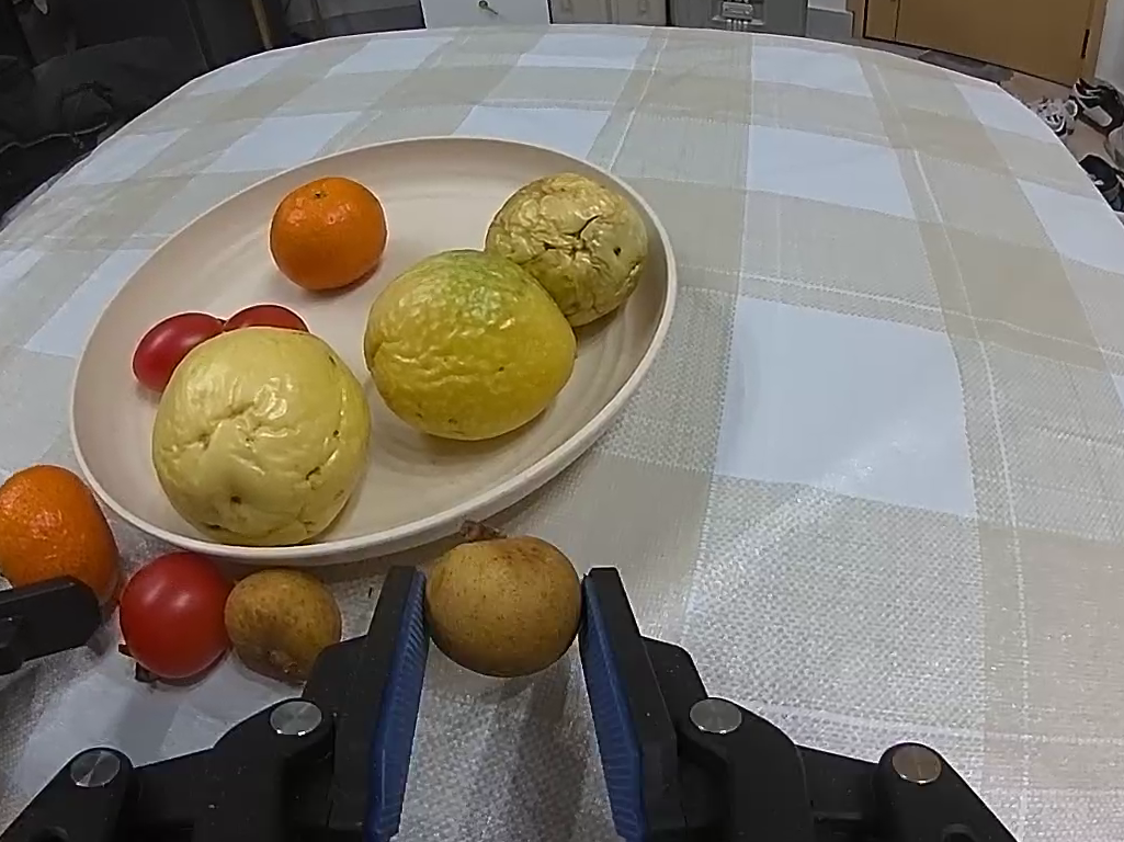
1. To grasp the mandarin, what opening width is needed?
Approx. 1.7 inches.
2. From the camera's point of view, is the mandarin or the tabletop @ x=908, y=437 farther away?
The mandarin.
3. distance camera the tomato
Approx. 5.5 inches.
